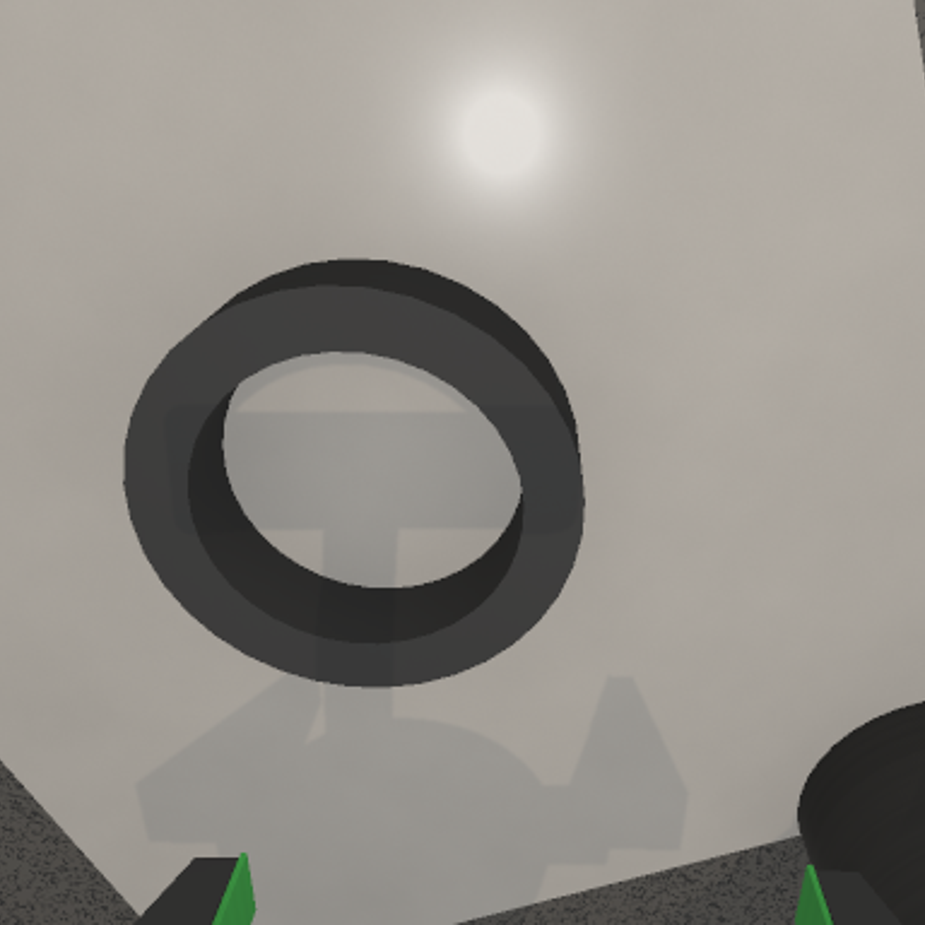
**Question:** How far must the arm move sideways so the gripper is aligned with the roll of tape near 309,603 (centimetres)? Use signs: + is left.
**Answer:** +5.9

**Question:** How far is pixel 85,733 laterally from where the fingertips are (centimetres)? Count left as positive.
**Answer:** +13.6

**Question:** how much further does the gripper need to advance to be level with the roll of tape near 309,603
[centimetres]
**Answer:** 10.5

